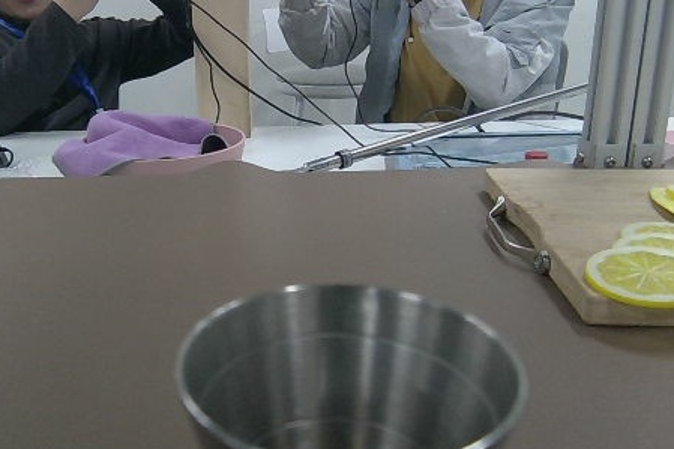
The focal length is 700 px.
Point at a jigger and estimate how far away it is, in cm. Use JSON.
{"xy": [352, 409], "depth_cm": 20.0}
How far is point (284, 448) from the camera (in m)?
0.19
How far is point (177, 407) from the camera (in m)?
0.30
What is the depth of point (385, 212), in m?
0.53
